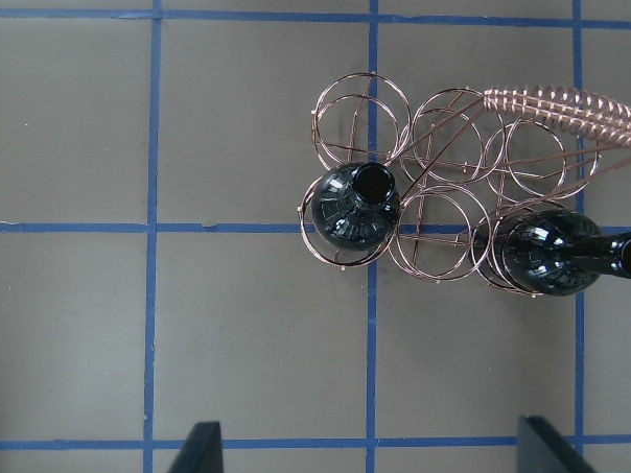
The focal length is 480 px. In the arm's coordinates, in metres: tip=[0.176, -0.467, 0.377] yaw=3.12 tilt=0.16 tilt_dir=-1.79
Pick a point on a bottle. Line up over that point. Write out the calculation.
Bottle: pixel (356, 198)
Where the gripper would land: (332, 325)
Error right in the picture ≈ 0.009 m
Error up in the picture ≈ 0.097 m
Picture right, in the arm's axes = (cos(yaw), sin(yaw)) = (cos(3.12), sin(3.12)) = (-1.000, 0.022)
Picture up, in the arm's axes = (-sin(yaw), cos(yaw)) = (-0.022, -1.000)
Move = error right * picture right + error up * picture up = 0.009 * (-1.000, 0.022) + 0.097 * (-0.022, -1.000) = (-0.011, -0.097) m
Goal = tip + move = (0.176, -0.467) + (-0.011, -0.097) = (0.165, -0.564) m
Length of the move = sqrt((-0.011)^2 + (-0.097)^2) = 0.098 m
Lined up before the move (within 0.02 m)? 0.098 >= 0.02, so no
